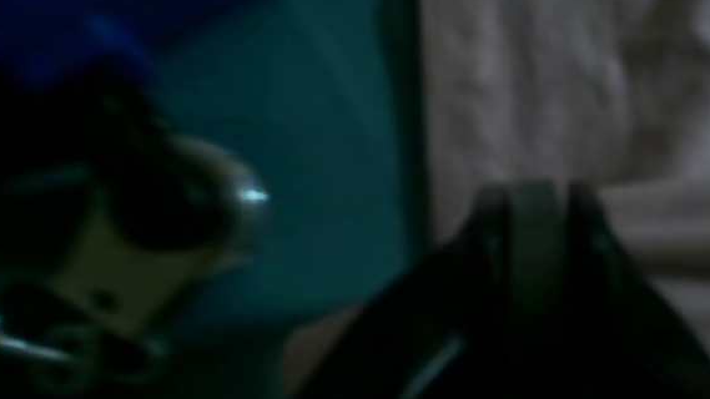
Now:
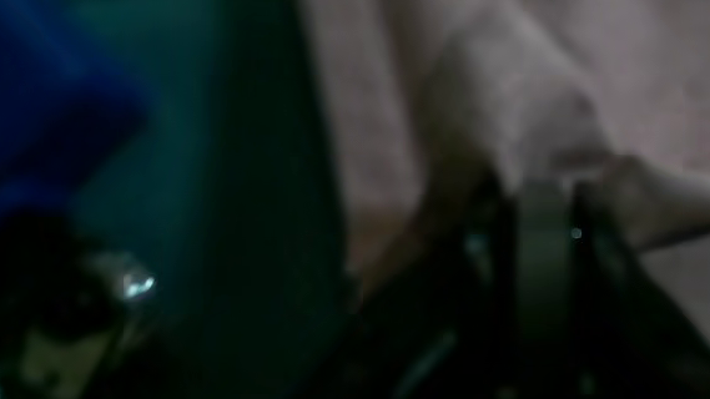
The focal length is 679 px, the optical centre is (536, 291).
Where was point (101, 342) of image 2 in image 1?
[191, 259]
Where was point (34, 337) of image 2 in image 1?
[94, 239]
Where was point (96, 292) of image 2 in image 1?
[207, 190]
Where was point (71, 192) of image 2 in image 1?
[151, 61]
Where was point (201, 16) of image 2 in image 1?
out of view
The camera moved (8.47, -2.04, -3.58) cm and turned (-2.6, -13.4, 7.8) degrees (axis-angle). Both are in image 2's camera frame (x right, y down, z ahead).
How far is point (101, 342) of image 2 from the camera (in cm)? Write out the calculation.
Same point in image 1: (191, 259)
Lens distortion: small
With the camera's turn undone = (191, 259) rotated by (2.6, 13.4, -7.8) degrees = (369, 265)
Disparity in x = 369 - 101 = 268 px
Pixels from centre = 369 - 536 = -167 px
Depth = (focal length * move right - pixels from centre * move ahead) / disparity = (679 * 8.47 - (-167) * (-3.58)) / 268 = (5751.13 - 597.86) / 268 = 5153.27 / 268 = 19.2 cm
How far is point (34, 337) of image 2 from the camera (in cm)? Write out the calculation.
Same point in image 1: (94, 239)
Lens distortion: small
With the camera's turn undone = (94, 239) rotated by (2.6, 13.4, -7.8) degrees = (288, 259)
Disparity in x = 288 - 34 = 254 px
Pixels from centre = 288 - 536 = -248 px
Depth = (focal length * move right - pixels from centre * move ahead) / disparity = (679 * 8.47 - (-248) * (-3.58)) / 254 = (5751.13 - 887.84) / 254 = 4863.29 / 254 = 19.1 cm
